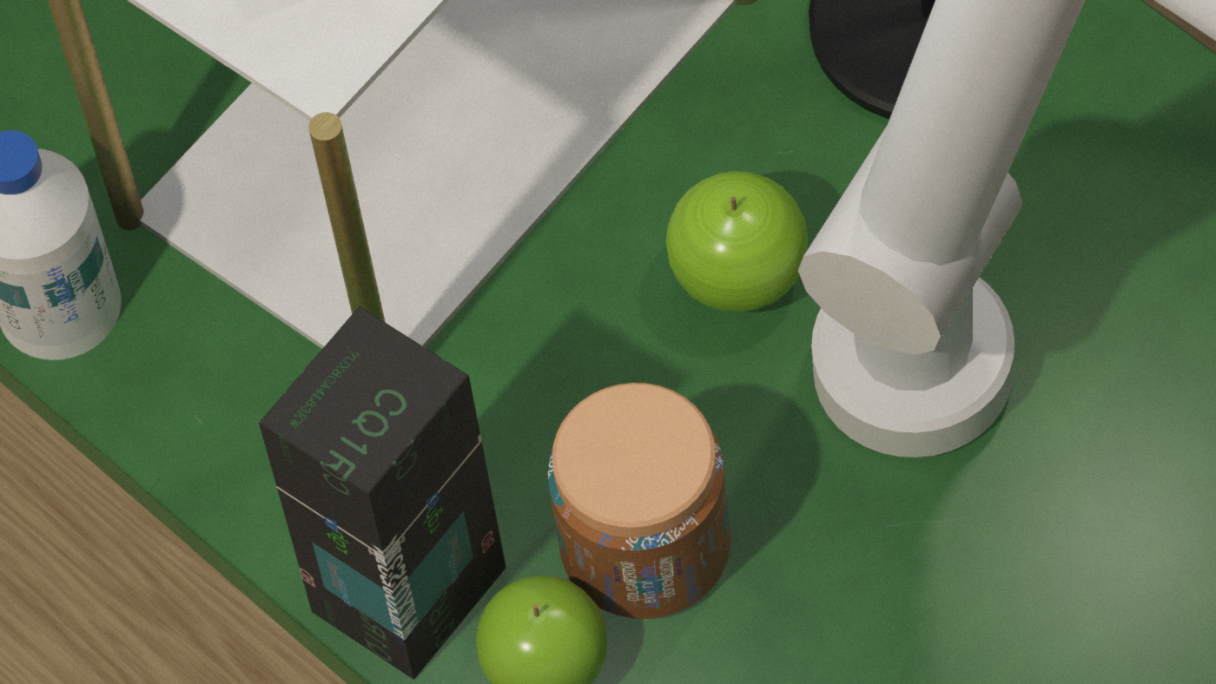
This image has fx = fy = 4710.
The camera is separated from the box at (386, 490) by 7 feet.
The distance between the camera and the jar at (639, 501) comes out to 8 feet.
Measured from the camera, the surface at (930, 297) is 7 feet away.
